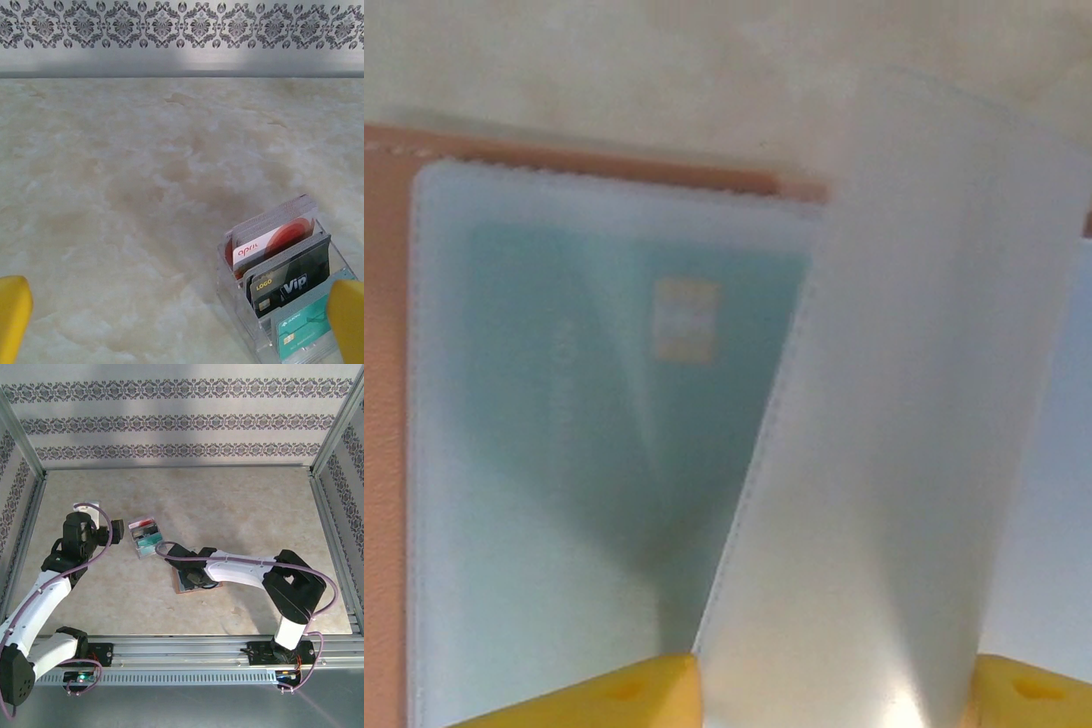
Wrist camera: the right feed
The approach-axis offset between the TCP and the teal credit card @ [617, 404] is 2.2 centimetres.
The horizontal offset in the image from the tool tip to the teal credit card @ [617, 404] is 3.1 centimetres left.
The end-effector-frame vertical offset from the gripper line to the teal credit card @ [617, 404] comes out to 3.2 centimetres up.
